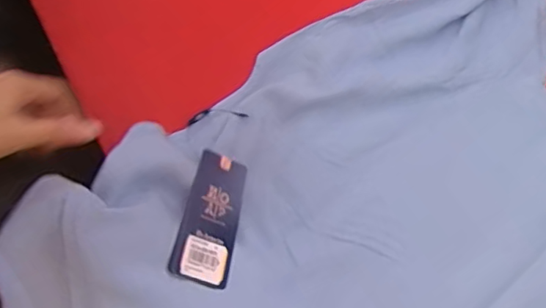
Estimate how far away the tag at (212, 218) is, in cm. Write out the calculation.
Endpoints: (231, 159), (194, 281)
True span ≈ 10.8 cm
Span in the image = √((231 - 194)² + (281 - 159)²) = 127 px
Focal length ≈ 540 px
Distance = focal length × true span / span in the image = 540 × 10.8 / 127 = 45.9 cm
